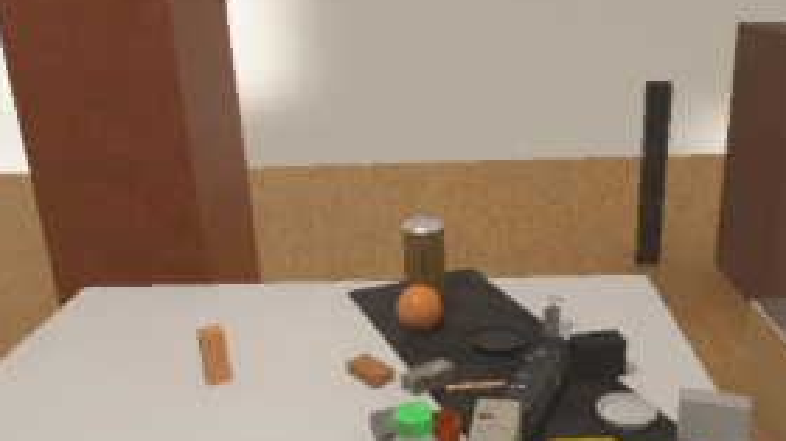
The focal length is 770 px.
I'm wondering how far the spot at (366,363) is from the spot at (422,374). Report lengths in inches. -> 3.3
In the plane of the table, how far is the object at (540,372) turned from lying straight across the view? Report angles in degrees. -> 63
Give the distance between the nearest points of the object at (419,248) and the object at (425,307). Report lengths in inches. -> 2.6
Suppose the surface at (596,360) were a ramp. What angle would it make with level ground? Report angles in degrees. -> 89
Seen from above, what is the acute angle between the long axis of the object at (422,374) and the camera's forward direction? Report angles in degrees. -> 55
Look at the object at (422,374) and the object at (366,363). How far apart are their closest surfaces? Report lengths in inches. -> 0.8
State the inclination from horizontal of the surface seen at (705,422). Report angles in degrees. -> 90
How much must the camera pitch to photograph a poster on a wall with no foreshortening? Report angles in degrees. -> 18
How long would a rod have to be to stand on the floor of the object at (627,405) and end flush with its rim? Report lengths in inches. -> 0.4
